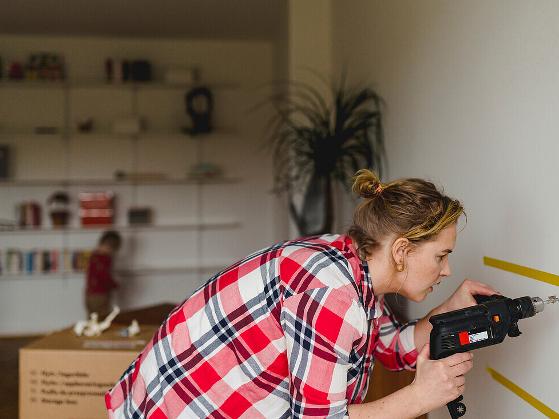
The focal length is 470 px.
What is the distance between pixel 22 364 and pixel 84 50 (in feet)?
12.5

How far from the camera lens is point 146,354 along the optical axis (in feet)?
3.66

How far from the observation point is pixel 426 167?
5.47ft

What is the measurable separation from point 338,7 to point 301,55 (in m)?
0.42

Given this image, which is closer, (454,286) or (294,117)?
(454,286)

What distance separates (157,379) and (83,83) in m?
4.12

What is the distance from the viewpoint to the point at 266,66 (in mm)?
4873

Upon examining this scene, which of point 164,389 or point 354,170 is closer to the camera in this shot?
point 164,389

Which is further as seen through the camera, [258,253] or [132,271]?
[132,271]

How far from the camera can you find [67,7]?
3822 mm

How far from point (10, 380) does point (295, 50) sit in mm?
3054

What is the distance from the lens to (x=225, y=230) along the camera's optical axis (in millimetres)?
4859

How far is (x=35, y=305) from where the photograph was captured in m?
4.59

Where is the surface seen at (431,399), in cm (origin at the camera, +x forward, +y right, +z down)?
(92, 29, 37)

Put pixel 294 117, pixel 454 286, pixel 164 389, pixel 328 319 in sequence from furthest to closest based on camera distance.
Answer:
pixel 294 117 > pixel 454 286 > pixel 164 389 > pixel 328 319

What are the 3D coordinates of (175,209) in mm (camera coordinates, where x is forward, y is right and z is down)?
(4776, -1049, 0)

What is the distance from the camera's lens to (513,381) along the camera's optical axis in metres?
1.14

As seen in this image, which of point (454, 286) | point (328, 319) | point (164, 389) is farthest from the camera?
point (454, 286)

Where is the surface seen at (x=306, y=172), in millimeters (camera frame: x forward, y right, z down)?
(2530, 147, -196)

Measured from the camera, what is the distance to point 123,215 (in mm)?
4682

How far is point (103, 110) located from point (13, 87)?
2.79 ft

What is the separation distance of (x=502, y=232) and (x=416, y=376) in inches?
18.2

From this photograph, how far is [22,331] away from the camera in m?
4.57
